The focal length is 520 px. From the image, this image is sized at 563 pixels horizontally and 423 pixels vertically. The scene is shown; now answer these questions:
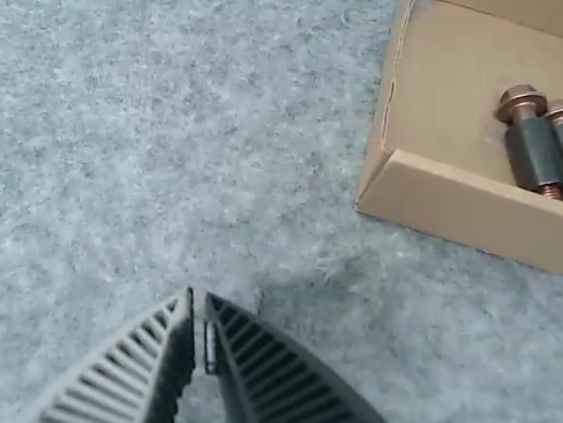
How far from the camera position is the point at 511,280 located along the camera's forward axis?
195mm

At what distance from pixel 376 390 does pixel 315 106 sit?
0.11 metres

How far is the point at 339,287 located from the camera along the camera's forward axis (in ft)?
0.60

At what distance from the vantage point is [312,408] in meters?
0.09

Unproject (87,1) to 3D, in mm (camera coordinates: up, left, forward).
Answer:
(93, 86, 228)

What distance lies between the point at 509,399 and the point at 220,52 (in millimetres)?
172

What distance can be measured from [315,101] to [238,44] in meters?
0.04

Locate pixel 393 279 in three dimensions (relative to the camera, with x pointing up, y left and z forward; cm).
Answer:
(-2.4, -4.0, 18.9)

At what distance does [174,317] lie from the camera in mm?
118

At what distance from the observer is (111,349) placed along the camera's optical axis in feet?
0.35

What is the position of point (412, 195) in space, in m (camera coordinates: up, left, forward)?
(0.005, -0.046, 0.185)

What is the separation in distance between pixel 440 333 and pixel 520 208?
0.05 metres

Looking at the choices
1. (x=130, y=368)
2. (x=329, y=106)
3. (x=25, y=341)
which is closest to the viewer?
(x=130, y=368)

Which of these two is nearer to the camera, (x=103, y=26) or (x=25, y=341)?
(x=25, y=341)

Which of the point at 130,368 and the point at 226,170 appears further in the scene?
the point at 226,170

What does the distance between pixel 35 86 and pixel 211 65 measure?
71 millimetres

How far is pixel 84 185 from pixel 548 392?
0.571ft

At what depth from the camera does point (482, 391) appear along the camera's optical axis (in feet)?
0.57

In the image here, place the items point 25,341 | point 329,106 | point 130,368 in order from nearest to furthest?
point 130,368
point 25,341
point 329,106

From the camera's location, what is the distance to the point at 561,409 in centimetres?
17.6

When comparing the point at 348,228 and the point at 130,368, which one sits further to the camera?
the point at 348,228

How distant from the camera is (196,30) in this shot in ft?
0.75

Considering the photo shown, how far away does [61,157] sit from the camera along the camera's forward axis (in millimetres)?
188
